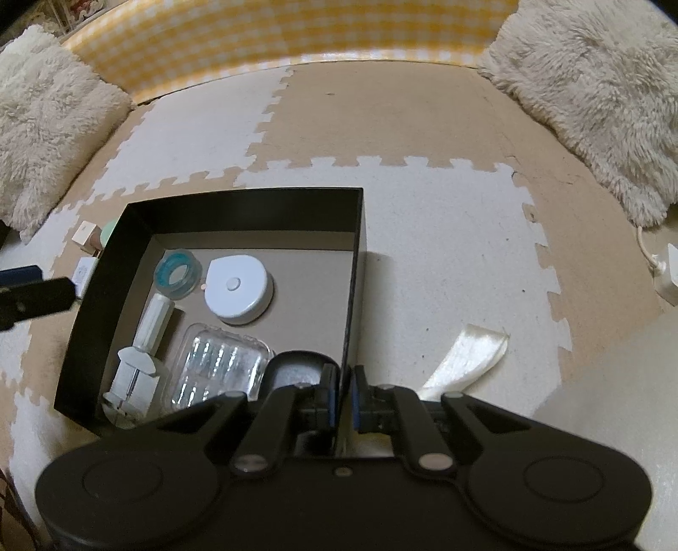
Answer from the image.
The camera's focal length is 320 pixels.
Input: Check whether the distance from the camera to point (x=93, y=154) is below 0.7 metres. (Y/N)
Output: Y.
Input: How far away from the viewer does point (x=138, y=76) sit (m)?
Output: It's 0.416 metres away.
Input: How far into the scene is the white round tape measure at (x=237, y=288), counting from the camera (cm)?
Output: Maybe 22.1 centimetres.
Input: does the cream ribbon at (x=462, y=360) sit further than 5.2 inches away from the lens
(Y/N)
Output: Y.
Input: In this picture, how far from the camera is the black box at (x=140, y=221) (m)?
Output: 0.228 metres, roughly.
